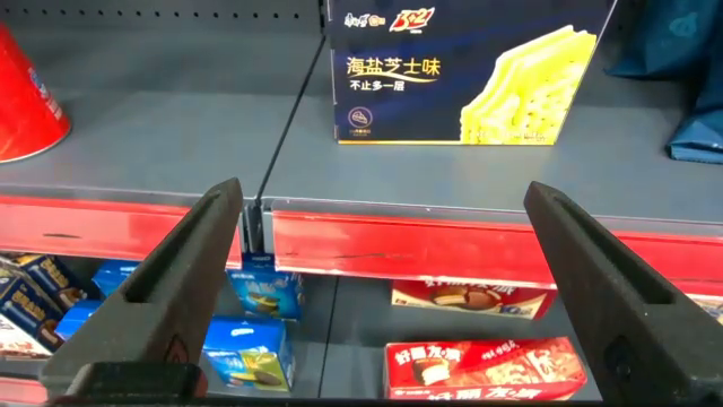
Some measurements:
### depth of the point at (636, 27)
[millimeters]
About 370 mm from the camera.

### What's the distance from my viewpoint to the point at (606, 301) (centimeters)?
It's roughly 8.2 cm from the lens.

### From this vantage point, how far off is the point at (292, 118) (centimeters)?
Estimated at 30.7 cm.

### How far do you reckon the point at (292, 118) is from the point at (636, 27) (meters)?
Around 0.359 m.

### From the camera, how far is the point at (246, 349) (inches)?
Around 18.8 in.

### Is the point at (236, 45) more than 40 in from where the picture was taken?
no

